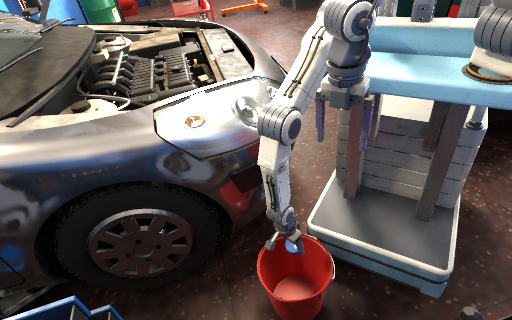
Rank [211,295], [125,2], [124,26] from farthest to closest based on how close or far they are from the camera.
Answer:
[125,2]
[124,26]
[211,295]

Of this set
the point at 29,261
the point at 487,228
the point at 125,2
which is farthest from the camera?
the point at 125,2

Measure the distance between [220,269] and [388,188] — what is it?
86.5cm

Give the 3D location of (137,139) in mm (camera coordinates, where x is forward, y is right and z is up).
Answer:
(959, -374, 65)

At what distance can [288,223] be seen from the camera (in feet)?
3.005

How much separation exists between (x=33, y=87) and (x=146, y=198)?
607 millimetres

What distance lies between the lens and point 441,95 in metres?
0.712

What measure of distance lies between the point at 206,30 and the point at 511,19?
5.785ft

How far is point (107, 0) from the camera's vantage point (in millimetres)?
3684

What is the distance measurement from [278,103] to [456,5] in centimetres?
128.4

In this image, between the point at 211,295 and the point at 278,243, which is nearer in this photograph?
the point at 278,243

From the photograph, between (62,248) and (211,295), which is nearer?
(62,248)

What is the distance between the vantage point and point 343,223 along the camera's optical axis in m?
1.291

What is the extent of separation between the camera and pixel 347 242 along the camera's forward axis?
1.233 m

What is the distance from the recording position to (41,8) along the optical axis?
6.316 feet

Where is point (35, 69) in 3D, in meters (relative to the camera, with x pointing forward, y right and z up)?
(1.229, -0.892, 0.366)

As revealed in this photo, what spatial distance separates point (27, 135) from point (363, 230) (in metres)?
1.245

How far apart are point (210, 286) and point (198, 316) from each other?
0.445 ft

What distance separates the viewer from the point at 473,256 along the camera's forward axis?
4.395ft

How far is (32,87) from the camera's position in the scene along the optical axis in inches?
44.67

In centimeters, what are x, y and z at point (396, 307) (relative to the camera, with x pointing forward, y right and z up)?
(121.2, 56.1, -58.9)

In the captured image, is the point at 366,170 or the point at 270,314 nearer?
the point at 270,314

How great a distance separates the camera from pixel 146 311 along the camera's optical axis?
1324 millimetres
